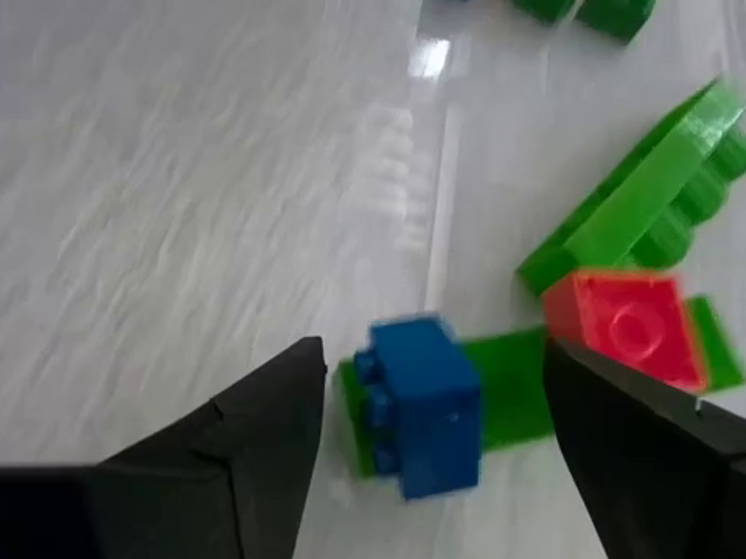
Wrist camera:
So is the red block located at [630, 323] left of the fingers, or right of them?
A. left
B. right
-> B. right
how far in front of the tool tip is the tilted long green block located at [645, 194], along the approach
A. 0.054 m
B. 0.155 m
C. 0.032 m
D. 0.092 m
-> D. 0.092 m
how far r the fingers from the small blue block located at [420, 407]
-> 0.010 m.
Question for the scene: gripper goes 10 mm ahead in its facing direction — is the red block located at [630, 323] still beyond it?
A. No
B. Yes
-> B. Yes
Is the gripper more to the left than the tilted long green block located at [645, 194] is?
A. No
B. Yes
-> B. Yes
